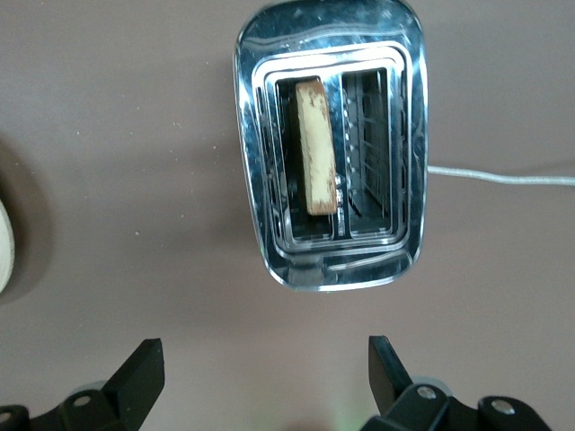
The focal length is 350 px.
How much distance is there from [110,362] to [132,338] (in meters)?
0.066

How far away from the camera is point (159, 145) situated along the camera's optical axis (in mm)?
462

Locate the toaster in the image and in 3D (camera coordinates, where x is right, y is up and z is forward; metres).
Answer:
[260, 225], at (-0.026, -0.008, 0.312)

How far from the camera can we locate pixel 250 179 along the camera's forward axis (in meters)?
0.296

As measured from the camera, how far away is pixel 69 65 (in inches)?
16.92

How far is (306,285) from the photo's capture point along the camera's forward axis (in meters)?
0.325

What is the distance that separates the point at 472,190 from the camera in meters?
0.479

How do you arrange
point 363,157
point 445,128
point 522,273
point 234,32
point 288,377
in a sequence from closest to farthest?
point 363,157 → point 234,32 → point 445,128 → point 522,273 → point 288,377

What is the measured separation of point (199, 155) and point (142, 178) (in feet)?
0.287

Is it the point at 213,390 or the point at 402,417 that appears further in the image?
the point at 213,390

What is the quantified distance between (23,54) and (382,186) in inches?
18.13

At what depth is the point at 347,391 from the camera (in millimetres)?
596

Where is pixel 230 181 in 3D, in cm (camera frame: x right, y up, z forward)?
(-8.1, 4.8, 47.8)

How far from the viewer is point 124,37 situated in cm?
42.0

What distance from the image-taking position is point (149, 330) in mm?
557

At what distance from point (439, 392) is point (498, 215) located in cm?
46.6

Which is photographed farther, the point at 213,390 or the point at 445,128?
the point at 213,390

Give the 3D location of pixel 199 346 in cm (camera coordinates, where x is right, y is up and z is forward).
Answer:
(-14.8, -21.1, 56.6)
